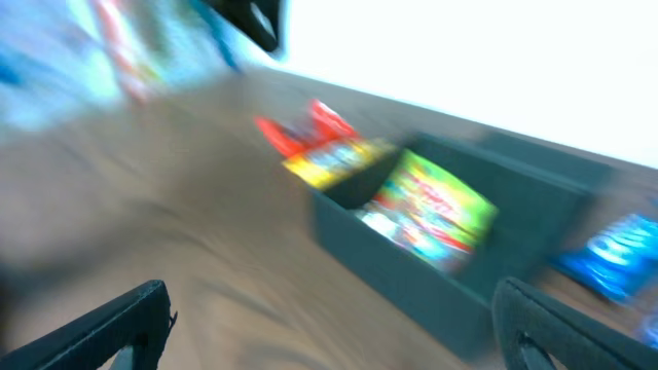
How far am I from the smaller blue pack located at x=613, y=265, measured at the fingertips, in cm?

approximately 33.1 cm

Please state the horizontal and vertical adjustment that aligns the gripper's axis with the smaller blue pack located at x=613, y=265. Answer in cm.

right by 25.8 cm and down by 12.0 cm

